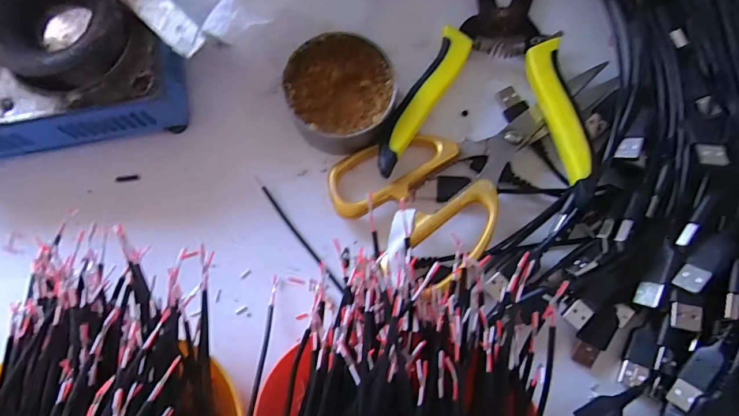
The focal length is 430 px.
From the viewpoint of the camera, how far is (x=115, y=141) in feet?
0.855

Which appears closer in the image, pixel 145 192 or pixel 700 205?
pixel 700 205

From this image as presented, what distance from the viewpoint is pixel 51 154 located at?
0.261 meters

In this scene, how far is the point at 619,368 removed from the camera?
0.746 feet

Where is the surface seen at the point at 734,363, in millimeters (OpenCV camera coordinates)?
(171, 73, 196)

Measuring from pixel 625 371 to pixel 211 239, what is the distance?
9.54 inches

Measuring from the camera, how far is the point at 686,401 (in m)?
0.203

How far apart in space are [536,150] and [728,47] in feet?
0.375

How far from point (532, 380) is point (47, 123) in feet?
0.913

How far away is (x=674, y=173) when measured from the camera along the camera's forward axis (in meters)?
0.227

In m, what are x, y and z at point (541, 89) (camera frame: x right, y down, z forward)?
(0.099, -0.067, 0.248)

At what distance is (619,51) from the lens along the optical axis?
0.834ft

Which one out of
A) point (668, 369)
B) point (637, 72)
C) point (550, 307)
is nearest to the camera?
point (550, 307)

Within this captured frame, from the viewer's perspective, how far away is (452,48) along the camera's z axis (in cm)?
25.9

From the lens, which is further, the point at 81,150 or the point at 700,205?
the point at 81,150

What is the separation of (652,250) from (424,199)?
0.123m

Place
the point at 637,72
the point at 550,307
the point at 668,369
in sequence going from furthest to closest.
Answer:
the point at 637,72
the point at 668,369
the point at 550,307

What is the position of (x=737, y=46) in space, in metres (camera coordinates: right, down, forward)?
(0.204, -0.089, 0.241)

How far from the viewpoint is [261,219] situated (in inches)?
9.85

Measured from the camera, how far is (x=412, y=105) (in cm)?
24.9

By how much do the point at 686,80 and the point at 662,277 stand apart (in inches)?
4.40

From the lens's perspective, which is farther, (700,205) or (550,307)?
(700,205)

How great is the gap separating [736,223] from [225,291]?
0.273m
